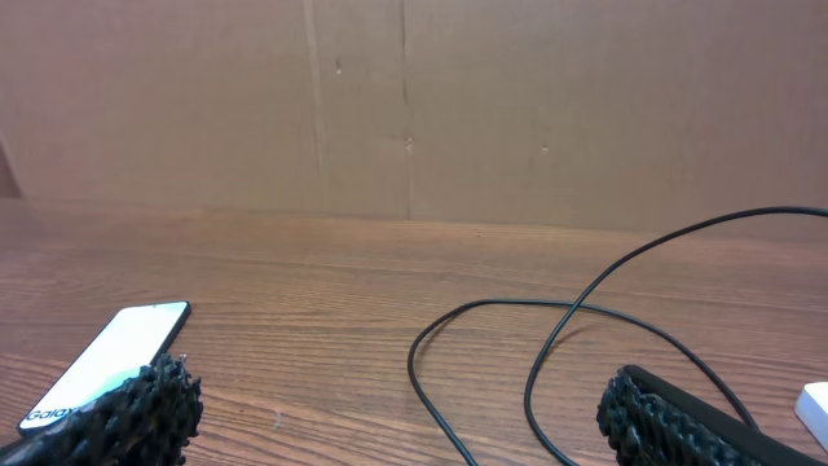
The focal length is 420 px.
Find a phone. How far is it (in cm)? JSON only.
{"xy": [139, 332], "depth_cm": 41.2}
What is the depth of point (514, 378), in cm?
34.4
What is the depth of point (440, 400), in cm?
32.7
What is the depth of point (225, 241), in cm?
61.9
